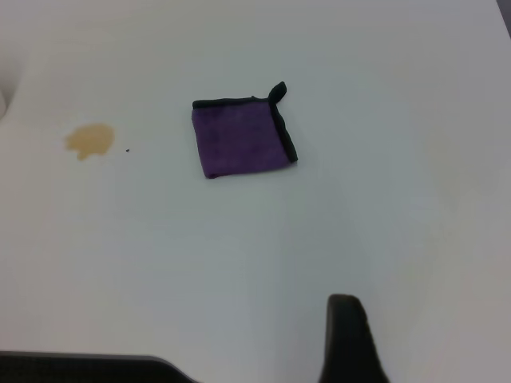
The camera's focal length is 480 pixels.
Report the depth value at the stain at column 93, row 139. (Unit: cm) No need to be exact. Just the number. 59
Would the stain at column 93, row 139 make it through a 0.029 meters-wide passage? No.
